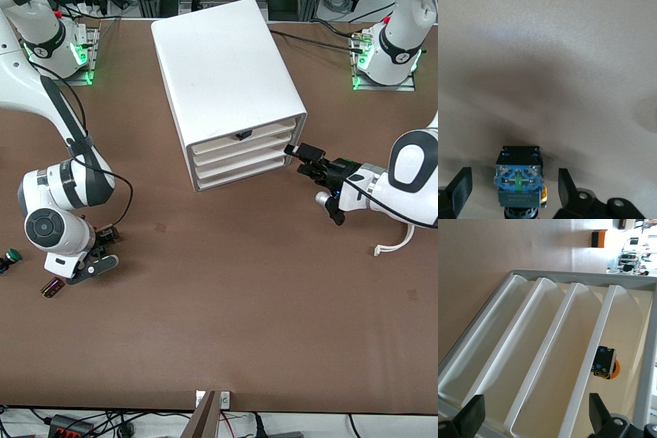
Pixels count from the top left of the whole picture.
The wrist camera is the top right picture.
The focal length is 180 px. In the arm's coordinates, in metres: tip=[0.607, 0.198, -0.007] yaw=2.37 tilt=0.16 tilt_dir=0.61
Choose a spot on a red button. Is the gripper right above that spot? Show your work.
Red button: pixel (518, 180)
Where the gripper would land: (516, 174)
Gap right in the picture ≈ 0.004 m
Gap up in the picture ≈ 0.017 m, after correcting for the viewing angle (in raw pixels, the point is below the landing spot)
Picture right, in the arm's axes = (cos(yaw), sin(yaw)) = (cos(2.37), sin(2.37)) = (-0.717, 0.697)
Picture up, in the arm's axes = (-sin(yaw), cos(yaw)) = (-0.697, -0.717)
Move = gap right × picture right + gap up × picture up = 0.004 × (-0.717, 0.697) + 0.017 × (-0.697, -0.717) = (-0.015, -0.009) m
Target = tip + move = (0.607, 0.198) + (-0.015, -0.009) = (0.592, 0.189) m
Length of the move = √((-0.015)² + (-0.009)²) = 0.017 m
Lined up (within 0.02 m)? 0.017 < 0.02, so yes
